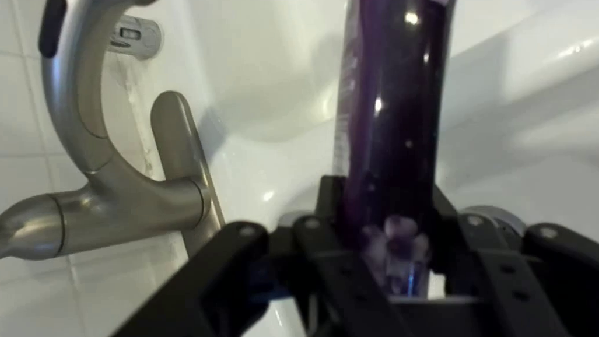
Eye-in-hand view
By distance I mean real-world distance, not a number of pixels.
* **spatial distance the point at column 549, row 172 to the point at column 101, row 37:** 0.45 meters.
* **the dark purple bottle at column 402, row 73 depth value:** 0.13 meters.
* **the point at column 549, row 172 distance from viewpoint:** 0.46 meters.
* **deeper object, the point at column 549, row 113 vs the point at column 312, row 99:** The point at column 312, row 99.
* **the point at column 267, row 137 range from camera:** 0.50 meters.
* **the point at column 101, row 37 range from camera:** 0.26 meters.
